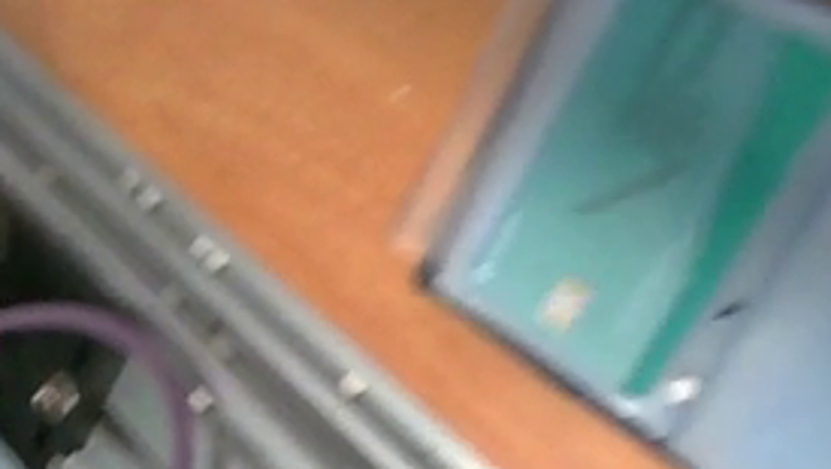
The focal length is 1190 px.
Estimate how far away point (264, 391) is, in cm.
36.3
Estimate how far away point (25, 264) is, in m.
0.42
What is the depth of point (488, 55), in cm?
30.7
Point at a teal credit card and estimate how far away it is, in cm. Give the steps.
Pixel: (681, 122)
Endpoints: (524, 342), (739, 2)
Size in pixels = √((739 - 524)² + (342 - 2)²) = 402 px
True size ≈ 8.8 cm
Distance from the camera = focal length · true size / size in pixels = 1190 · 8.8 / 402 = 26.0 cm
